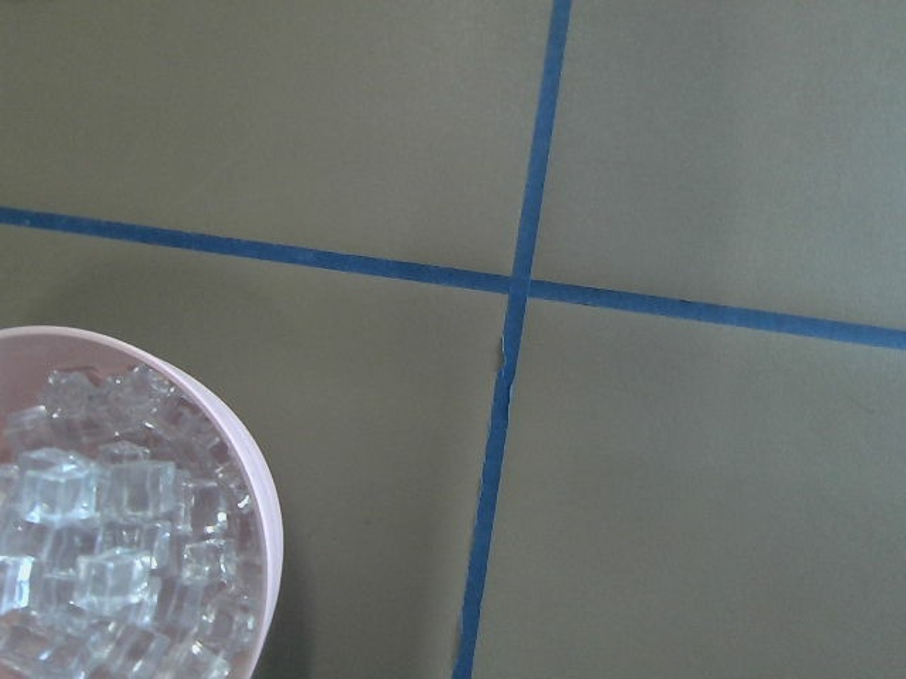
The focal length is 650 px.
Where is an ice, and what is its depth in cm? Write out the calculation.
Location: (111, 583)
Endpoints: (78, 578), (146, 584)
Span in the image = sqrt((146 - 78)^2 + (584 - 578)^2) = 68 px
Physical span: about 3.1 cm
Distance from the camera = focal length * physical span / span in the image = 650 * 3.1 / 68 = 29.6 cm
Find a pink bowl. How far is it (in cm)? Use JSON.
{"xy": [36, 350], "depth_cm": 29.3}
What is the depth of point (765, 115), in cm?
35.4
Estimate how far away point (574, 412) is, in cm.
35.3
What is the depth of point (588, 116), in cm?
36.1
